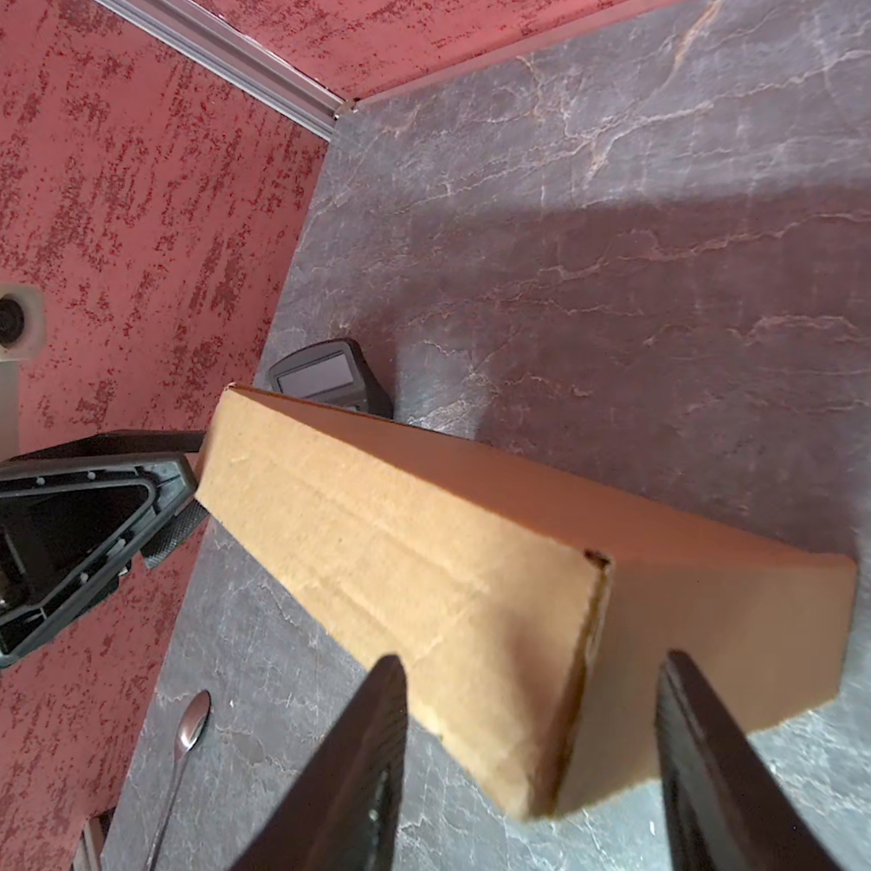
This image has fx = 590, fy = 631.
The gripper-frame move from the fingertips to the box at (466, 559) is 10 mm to the left, 1 mm up and 25 mm forward.
